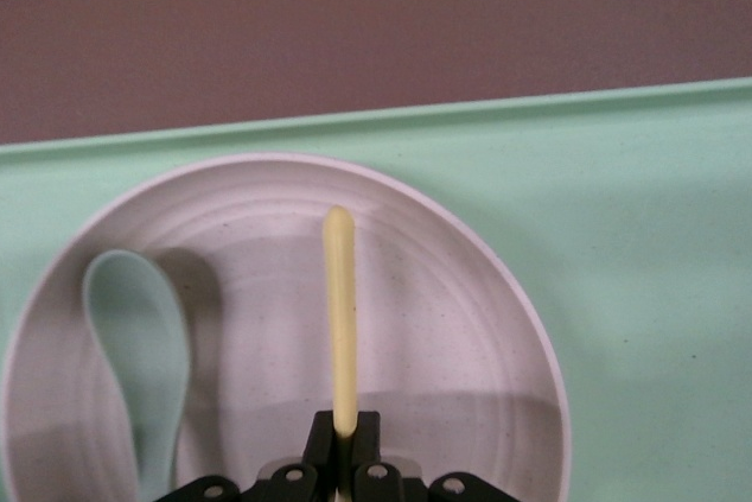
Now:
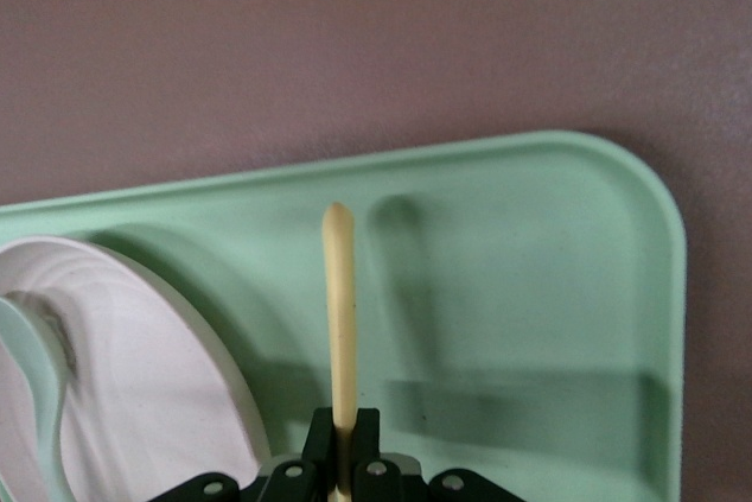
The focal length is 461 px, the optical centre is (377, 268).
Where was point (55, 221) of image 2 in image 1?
[198, 161]
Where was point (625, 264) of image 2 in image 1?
out of view
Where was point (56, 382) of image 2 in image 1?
[184, 374]
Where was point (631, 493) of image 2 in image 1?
out of view
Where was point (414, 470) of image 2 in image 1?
on the gripper
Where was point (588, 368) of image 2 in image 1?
out of view
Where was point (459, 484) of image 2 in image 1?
on the gripper
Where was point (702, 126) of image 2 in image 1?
out of view
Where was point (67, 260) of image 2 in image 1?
[234, 204]
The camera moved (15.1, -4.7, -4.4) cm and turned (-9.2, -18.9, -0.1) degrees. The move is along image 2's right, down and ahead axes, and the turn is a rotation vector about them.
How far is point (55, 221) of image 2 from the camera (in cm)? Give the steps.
In image 1: (198, 161)
Lens distortion: small
With the camera's turn undone = (198, 161) rotated by (9.2, 18.9, 0.1) degrees = (354, 89)
Disparity in x = 354 - 55 = 299 px
Pixels from centre = 354 - 377 = -23 px
Depth = (focal length × move right - pixels from centre × move ahead) / disparity = (461 × 15.1 - (-23) × (-4.4)) / 299 = (6961.1 - 101.2) / 299 = 6859.9 / 299 = 22.9 cm
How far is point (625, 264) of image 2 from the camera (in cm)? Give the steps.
In image 1: out of view, so can't triangulate
Depth ≈ 13.0 cm
